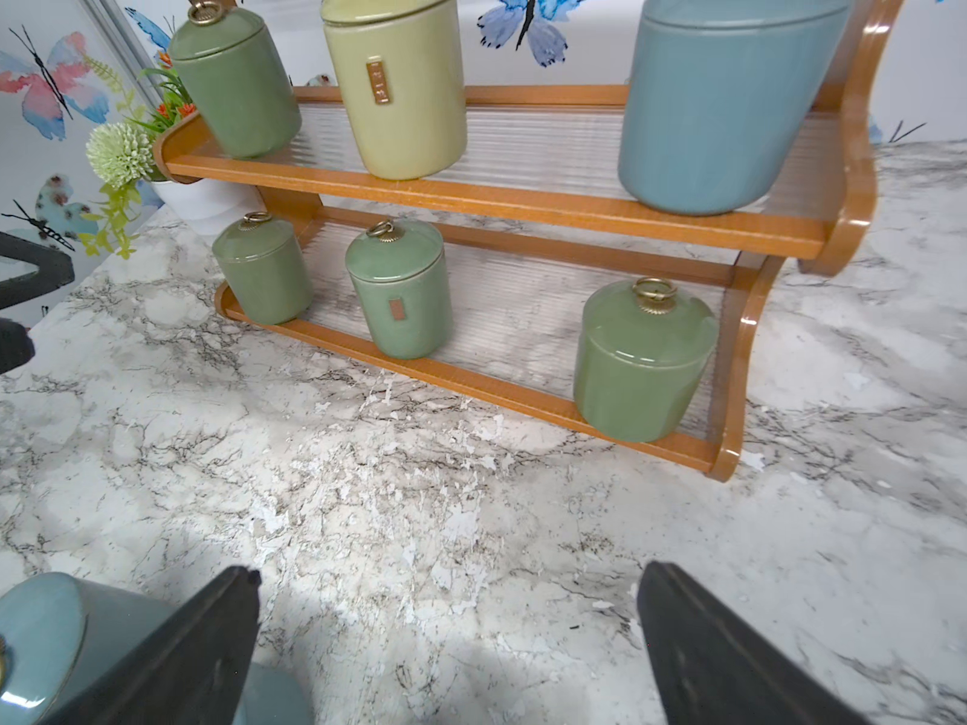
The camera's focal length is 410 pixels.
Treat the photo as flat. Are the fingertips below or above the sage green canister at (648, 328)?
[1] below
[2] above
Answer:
[1]
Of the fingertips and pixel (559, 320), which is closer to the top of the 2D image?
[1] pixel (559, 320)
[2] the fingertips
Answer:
[1]
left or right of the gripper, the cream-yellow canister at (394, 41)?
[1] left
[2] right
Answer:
[1]
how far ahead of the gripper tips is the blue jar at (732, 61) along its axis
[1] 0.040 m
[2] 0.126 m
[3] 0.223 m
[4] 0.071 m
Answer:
[2]
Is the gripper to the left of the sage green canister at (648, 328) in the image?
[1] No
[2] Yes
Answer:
[2]
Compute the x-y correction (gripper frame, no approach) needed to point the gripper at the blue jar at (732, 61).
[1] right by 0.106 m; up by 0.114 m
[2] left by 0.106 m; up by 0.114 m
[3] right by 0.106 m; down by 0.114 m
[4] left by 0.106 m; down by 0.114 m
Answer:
[1]
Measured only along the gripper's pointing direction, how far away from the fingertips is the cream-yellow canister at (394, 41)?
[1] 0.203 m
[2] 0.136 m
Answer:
[1]
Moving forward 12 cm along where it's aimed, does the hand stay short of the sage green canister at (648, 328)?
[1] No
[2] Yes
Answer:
[2]
